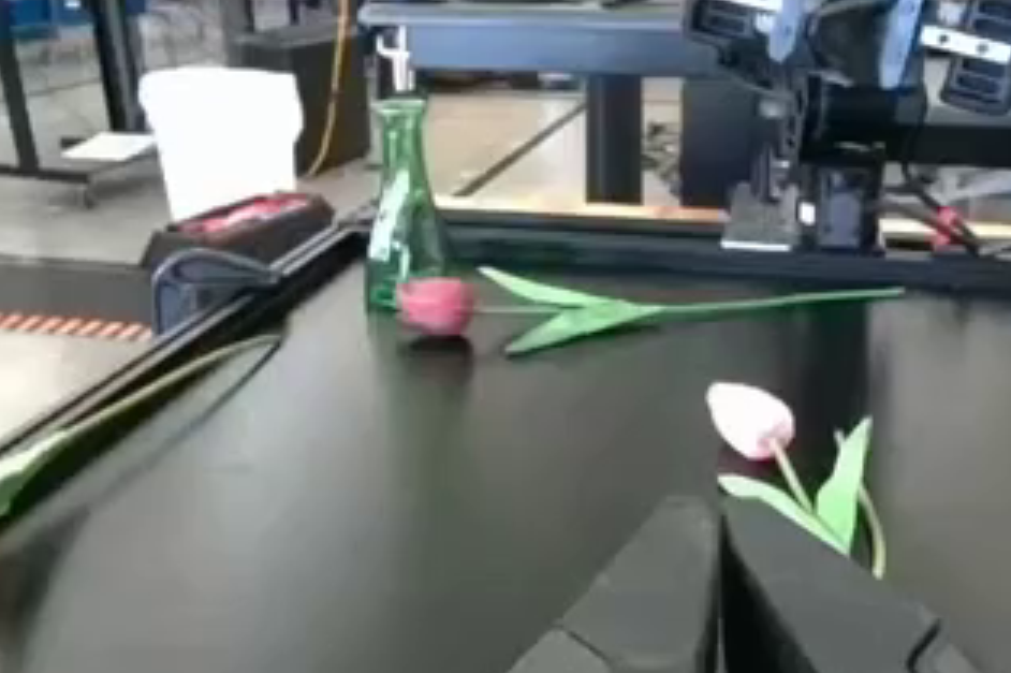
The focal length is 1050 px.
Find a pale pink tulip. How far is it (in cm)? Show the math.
Location: (755, 423)
Edges: (713, 421), (793, 421)
Apparent span = 793 − 713 = 80 px
True span ≈ 3.8 cm
Depth = focal length × true span / apparent span = 1050 × 3.8 / 80 = 49.9 cm
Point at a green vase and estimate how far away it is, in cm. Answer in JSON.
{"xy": [404, 255], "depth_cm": 66.7}
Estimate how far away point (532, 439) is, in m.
0.52
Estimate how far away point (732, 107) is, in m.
1.13
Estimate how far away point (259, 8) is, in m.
4.76
